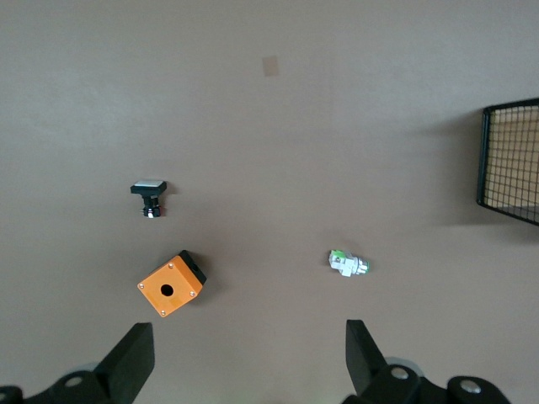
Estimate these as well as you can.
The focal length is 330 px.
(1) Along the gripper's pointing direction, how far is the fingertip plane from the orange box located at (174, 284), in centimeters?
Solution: 35.7 centimeters in the pointing direction.
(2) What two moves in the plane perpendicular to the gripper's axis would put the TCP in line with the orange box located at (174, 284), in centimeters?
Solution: Move the gripper 14.8 centimeters left and 9.7 centimeters down.
